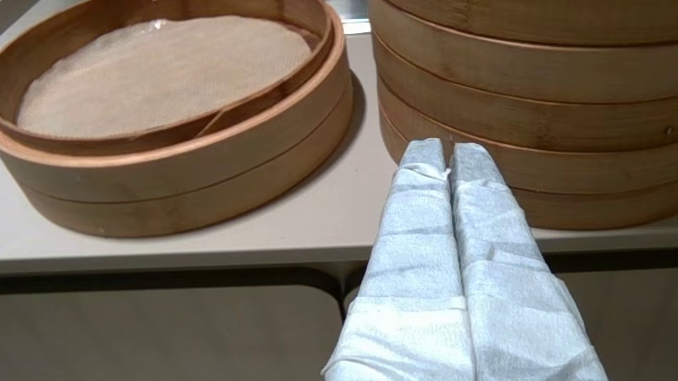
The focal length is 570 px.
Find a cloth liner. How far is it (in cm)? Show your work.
Position in the image: (166, 73)
Edge pixels: (18, 111), (300, 34)
Apparent size = √((300 − 18)² + (111 − 34)²) = 292 px
True size ≈ 22.9 cm
Depth = focal length × true size ÷ apparent size = 570 × 22.9 ÷ 292 = 44.7 cm
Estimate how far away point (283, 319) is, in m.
0.40
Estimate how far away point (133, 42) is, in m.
0.51
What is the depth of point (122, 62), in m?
0.48
